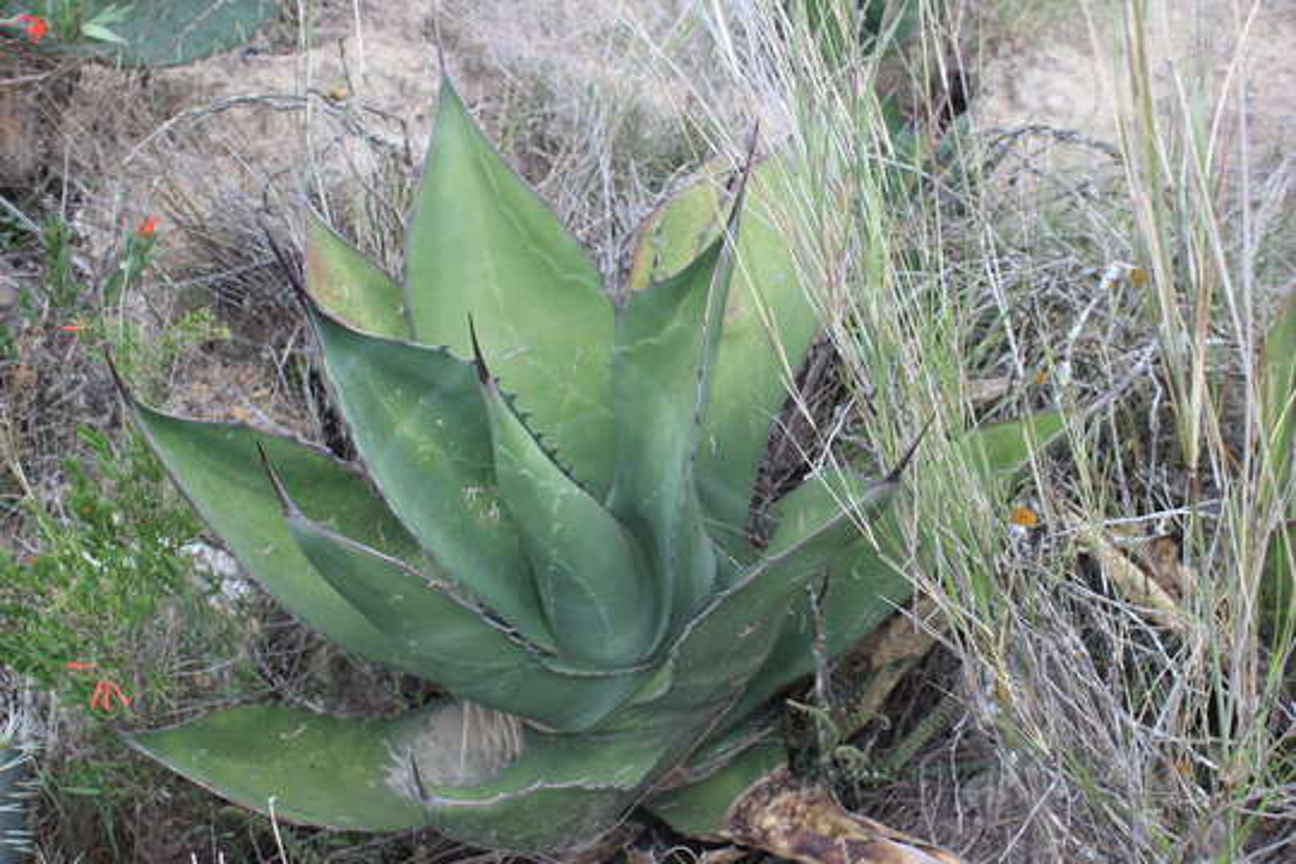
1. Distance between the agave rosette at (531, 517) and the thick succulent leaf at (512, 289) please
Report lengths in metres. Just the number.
0.3
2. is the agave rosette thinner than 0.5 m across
No.
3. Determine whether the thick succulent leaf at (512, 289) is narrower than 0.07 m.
No.
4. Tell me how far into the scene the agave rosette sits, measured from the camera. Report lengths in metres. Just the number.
1.6
